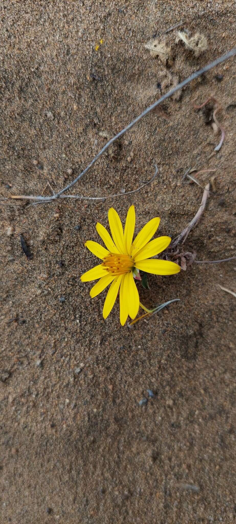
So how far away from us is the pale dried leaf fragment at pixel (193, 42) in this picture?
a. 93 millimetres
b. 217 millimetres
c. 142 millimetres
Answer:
c
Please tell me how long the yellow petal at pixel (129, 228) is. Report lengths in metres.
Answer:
0.019 metres
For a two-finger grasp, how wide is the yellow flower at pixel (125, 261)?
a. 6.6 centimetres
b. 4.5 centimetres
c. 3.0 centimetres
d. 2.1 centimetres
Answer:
b
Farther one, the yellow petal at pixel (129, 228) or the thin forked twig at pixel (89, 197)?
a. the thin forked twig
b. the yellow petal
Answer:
a
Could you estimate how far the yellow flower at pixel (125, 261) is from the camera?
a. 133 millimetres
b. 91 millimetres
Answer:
a
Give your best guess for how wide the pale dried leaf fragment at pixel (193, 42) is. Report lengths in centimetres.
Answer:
0.8 centimetres
